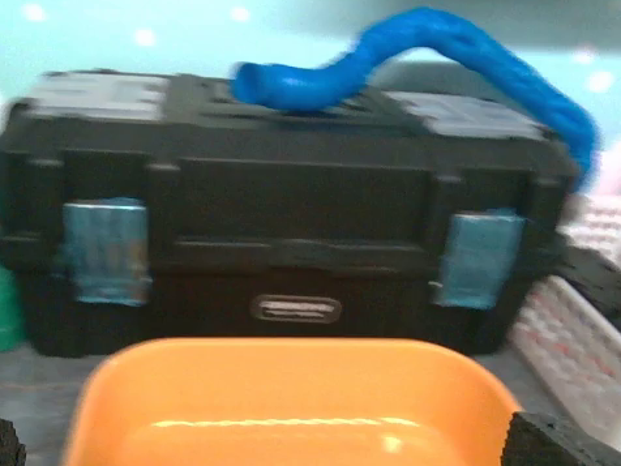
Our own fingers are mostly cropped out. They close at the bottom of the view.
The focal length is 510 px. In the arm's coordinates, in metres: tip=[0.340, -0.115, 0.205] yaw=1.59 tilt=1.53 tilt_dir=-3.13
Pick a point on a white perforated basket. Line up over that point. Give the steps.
White perforated basket: pixel (611, 388)
Going straight down, the gripper lands: below the picture
Gap right in the picture ~ 0.237 m
Gap up in the picture ~ 0.196 m
Picture right, in the arm's axes = (cos(yaw), sin(yaw)) = (cos(1.59), sin(1.59)) = (-0.019, 1.000)
Picture up, in the arm's axes = (-sin(yaw), cos(yaw)) = (-1.000, -0.019)
Move = gap right * picture right + gap up * picture up = 0.237 * (-0.019, 1.000) + 0.196 * (-1.000, -0.019) = (-0.201, 0.233) m
Target = tip + move = (0.340, -0.115) + (-0.201, 0.233) = (0.139, 0.118) m
Distance to move = sqrt((-0.201)**2 + 0.233**2) = 0.308 m
Lined up already (within 0.02 m)? 0.308 >= 0.02, so no
